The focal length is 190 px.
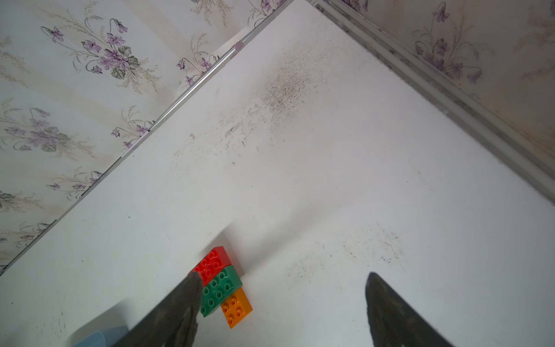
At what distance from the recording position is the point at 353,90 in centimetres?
32.1

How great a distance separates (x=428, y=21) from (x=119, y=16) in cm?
52.0

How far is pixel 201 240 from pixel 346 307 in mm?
253

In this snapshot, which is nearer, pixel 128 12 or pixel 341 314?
pixel 341 314

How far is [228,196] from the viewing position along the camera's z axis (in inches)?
13.97

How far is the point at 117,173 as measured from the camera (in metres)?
0.495

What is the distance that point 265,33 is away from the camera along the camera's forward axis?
42.9 cm

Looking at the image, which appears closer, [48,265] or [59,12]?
[59,12]

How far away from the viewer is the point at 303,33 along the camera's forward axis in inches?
15.44

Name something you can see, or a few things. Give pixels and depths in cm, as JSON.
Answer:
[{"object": "smaller orange brick", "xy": [237, 306], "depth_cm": 27.9}, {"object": "red brick", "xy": [211, 264], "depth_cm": 28.9}, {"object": "green brick", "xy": [221, 290], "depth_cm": 27.3}]

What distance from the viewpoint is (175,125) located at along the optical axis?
1.511ft

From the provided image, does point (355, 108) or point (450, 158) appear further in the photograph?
point (355, 108)

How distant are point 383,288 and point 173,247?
0.387 m

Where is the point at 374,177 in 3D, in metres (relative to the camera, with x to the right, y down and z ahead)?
(0.136, 0.007, 0.276)

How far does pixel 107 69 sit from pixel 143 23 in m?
0.116

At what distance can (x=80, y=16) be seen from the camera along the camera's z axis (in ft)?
1.083

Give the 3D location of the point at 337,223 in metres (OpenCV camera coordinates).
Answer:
(0.084, 0.068, 0.278)

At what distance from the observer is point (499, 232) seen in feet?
0.708
